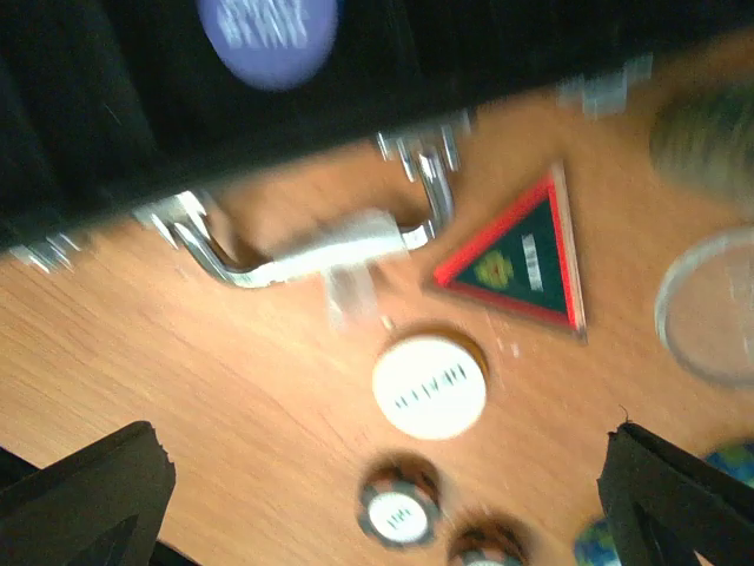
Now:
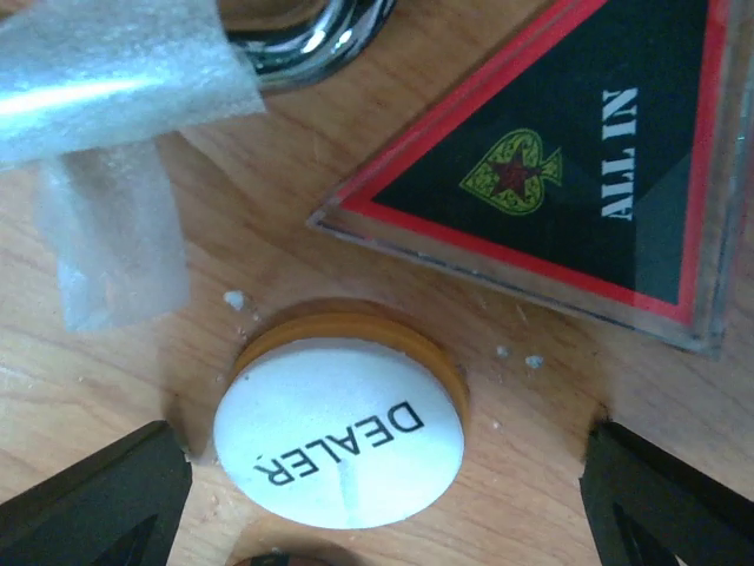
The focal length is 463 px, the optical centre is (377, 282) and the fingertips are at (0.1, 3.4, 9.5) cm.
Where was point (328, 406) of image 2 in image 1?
[424, 366]
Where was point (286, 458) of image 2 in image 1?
[405, 393]
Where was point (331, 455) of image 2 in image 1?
[425, 392]
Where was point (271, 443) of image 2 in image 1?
[398, 386]
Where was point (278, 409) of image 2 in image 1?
[403, 368]
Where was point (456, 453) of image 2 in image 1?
[481, 391]
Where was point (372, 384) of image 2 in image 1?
[444, 356]
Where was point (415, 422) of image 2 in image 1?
[462, 374]
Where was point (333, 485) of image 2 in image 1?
[426, 408]
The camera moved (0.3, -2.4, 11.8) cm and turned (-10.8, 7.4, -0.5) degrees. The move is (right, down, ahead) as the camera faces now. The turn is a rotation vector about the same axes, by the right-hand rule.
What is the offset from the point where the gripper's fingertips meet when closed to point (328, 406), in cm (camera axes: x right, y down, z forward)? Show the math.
Same point in image 1: (424, 366)
Lens distortion: small
Corrected for the turn = (424, 366) rotated by (10.8, -7.4, 0.5) degrees = (363, 278)
Shift in y = 278 - 406 = -128 px
Pixels from centre = 278 - 282 = -4 px
Depth = (focal length * move down - pixels from centre * move ahead) / shift = (463 * (-2.4) - (-4) * 11.8) / (-128) = (-1111.2 - (-47.2)) / (-128) = -1064 / (-128) = 8.3 cm
Right of the camera = (x - centre x) * depth / focal length = (328 - 377) * 8.3 / 463 = -0.9 cm
Down from the camera = (y - centre y) * depth / focal length = (406 - 282) * 8.3 / 463 = 2.2 cm
Offset = (right, down, depth) - fingertips = (-0.9, 2.2, 8.3) - (0.1, 3.4, 9.5) = (-1.0, -1.2, -1.2) cm
Between the fingers? maybe
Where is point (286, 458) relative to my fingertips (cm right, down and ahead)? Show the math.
Same point in image 1: (405, 393)
Lens distortion: small
Corrected for the turn = (405, 393) rotated by (10.8, -7.4, 0.5) degrees = (344, 304)
Shift in y = 304 - 458 = -154 px
Pixels from centre = 304 - 282 = 22 px
Depth = (focal length * move down - pixels from centre * move ahead) / shift = (463 * (-2.4) - 22 * 11.8) / (-154) = (-1111.2 - 259.6) / (-154) = -1370.8 / (-154) = 8.9 cm
Right of the camera = (x - centre x) * depth / focal length = (286 - 377) * 8.9 / 463 = -1.7 cm
Down from the camera = (y - centre y) * depth / focal length = (458 - 282) * 8.9 / 463 = 3.4 cm
Offset = (right, down, depth) - fingertips = (-1.7, 3.4, 8.9) - (0.1, 3.4, 9.5) = (-1.8, 0.0, -0.6) cm
Between the fingers? yes
